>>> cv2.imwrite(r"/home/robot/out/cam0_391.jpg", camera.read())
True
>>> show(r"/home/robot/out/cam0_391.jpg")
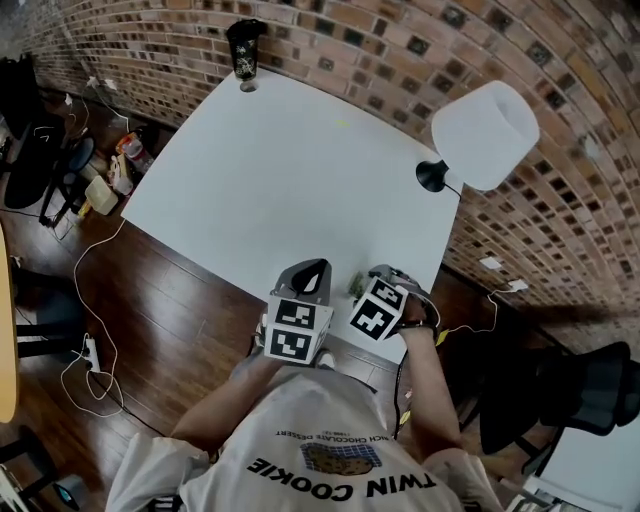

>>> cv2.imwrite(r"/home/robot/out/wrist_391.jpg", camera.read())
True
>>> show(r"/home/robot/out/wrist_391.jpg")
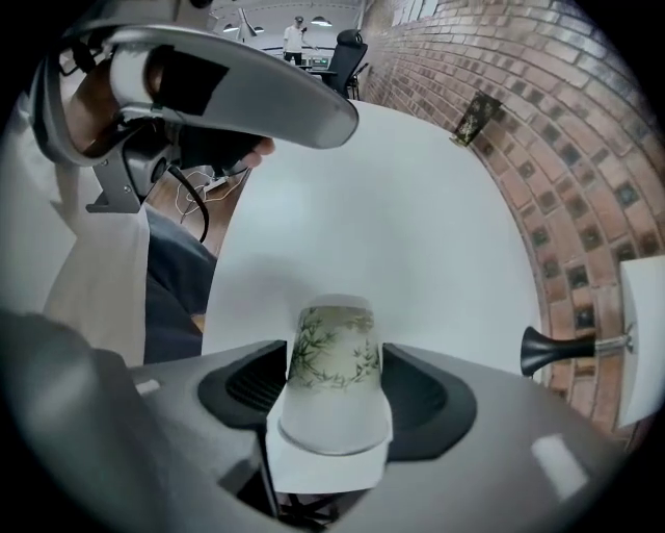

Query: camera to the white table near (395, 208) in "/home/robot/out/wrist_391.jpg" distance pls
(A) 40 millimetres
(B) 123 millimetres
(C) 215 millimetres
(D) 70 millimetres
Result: C
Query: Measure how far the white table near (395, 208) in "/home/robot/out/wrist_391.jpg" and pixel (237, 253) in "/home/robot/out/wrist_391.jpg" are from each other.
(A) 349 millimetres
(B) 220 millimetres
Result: B
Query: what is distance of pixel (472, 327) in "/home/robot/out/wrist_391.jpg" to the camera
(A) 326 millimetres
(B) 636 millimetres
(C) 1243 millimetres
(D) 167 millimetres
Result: D
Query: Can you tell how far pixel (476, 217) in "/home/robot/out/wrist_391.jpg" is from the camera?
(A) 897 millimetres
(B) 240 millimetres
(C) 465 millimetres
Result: B
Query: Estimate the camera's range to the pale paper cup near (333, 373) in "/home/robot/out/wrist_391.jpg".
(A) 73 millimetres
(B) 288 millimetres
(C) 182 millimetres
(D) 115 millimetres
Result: A
